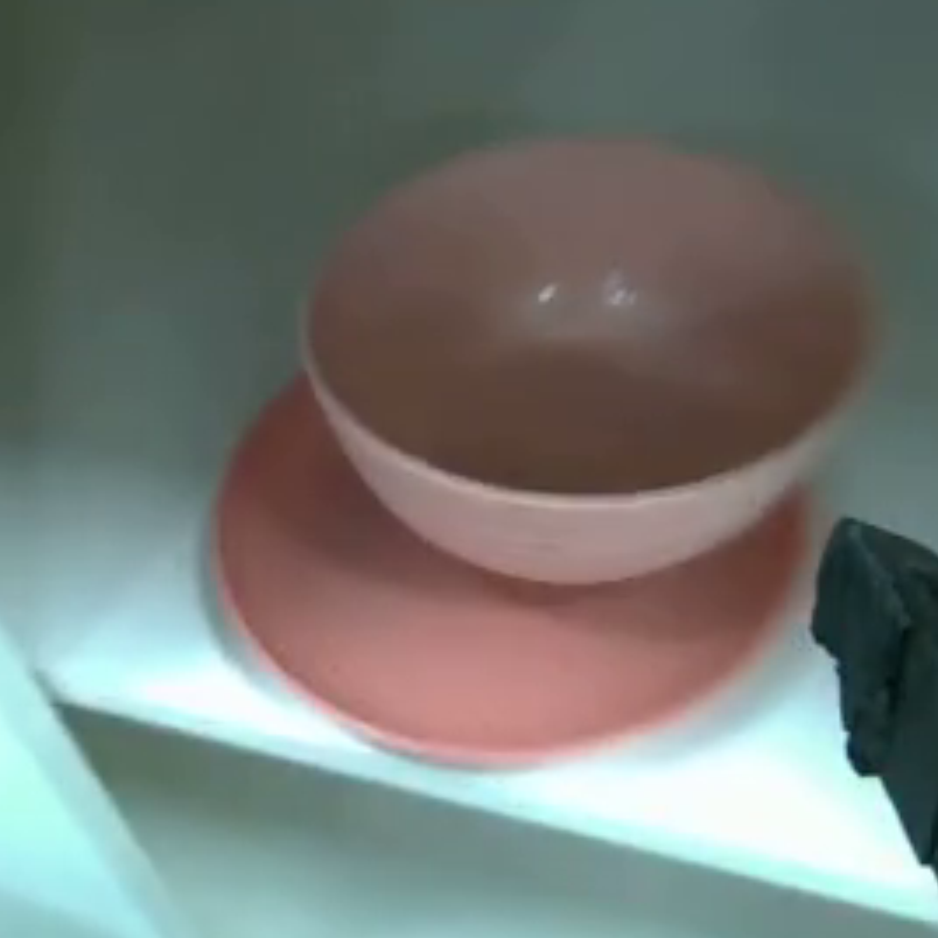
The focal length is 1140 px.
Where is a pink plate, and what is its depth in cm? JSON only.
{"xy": [491, 670], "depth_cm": 29.4}
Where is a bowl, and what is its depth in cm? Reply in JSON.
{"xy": [589, 316], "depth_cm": 33.0}
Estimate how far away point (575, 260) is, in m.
0.326
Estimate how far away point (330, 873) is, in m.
0.562
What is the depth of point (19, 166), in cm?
46.8
